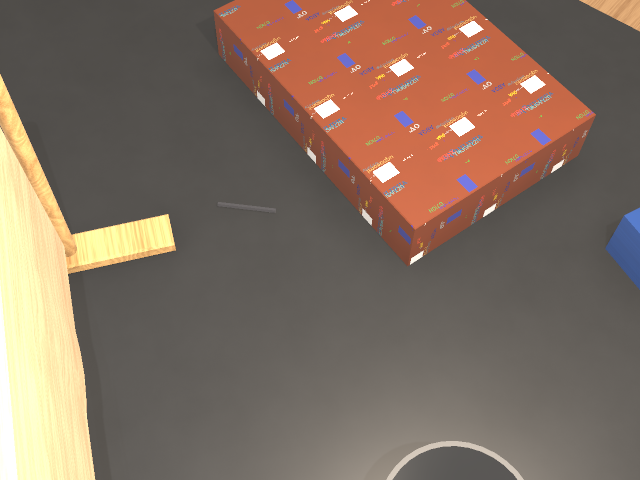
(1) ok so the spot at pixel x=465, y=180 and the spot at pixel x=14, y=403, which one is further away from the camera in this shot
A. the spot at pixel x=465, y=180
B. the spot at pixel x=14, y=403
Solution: A.
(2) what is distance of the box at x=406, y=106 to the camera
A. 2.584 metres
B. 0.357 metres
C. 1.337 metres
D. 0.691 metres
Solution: D.
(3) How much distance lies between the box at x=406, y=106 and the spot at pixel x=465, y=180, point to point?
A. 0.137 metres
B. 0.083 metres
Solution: B.
